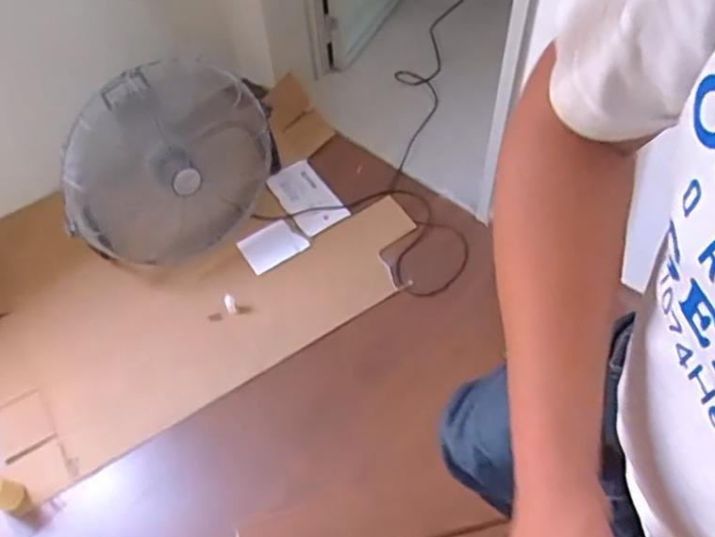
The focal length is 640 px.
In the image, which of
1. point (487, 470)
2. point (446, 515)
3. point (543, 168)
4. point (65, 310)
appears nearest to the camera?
point (543, 168)

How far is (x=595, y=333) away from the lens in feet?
1.321

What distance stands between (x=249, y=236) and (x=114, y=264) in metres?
0.389

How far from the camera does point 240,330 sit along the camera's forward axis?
65.68 inches

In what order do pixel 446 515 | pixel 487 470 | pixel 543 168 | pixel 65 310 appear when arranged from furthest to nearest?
pixel 65 310 > pixel 446 515 > pixel 487 470 > pixel 543 168

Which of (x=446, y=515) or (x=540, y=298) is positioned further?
(x=446, y=515)

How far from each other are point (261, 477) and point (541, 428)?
1207 mm

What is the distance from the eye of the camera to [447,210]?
187.6 centimetres

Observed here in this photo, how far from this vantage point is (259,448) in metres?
1.511

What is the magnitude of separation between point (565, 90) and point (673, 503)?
0.849 ft

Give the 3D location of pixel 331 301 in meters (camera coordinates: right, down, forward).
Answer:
(-0.071, 0.088, 1.722)

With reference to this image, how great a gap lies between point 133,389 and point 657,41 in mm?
1518

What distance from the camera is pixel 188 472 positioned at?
1.482 m

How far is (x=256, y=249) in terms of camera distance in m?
1.799

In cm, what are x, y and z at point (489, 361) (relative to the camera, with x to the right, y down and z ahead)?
(33.0, 23.4, 162.3)

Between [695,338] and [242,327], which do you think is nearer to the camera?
[695,338]

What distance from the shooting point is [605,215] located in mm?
400

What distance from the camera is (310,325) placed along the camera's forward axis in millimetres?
1688

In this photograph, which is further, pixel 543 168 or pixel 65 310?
pixel 65 310

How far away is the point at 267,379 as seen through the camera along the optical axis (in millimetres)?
1603

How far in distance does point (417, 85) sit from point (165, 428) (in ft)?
4.534

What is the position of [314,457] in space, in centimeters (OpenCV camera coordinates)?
(-10.1, 44.3, 149.8)

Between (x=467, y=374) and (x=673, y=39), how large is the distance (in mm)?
1383
